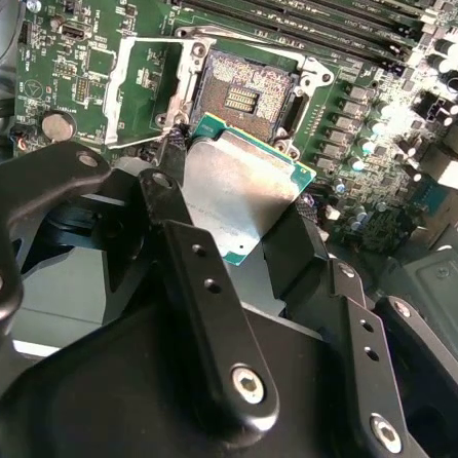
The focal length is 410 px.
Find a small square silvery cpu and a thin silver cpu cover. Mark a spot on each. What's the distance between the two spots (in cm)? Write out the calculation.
Small square silvery cpu: at (236, 190), depth ≈ 14.4 cm
Thin silver cpu cover: at (116, 88), depth ≈ 26.1 cm
Difference across the image ≈ 9.9 cm
Depth difference = 26.1 - 14.4 = 11.7 cm
Total distance = √(difference across the image² + depth difference²) = √(9.9² + 11.7²) = 15.3 cm
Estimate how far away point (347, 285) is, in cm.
11.0
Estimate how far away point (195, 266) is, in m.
0.084
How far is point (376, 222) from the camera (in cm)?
31.7
